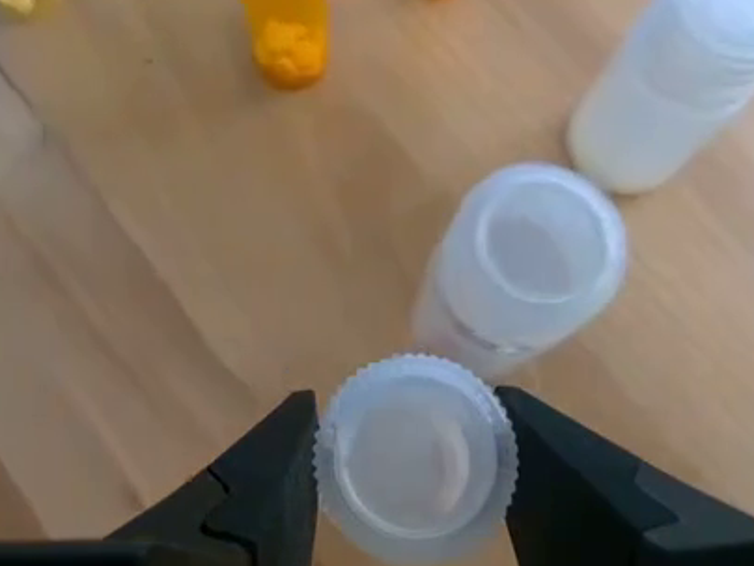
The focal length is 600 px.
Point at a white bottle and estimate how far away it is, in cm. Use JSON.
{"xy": [725, 27], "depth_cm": 12.6}
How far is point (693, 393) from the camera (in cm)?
16.4
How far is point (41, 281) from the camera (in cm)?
32.1
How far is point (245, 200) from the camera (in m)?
0.17
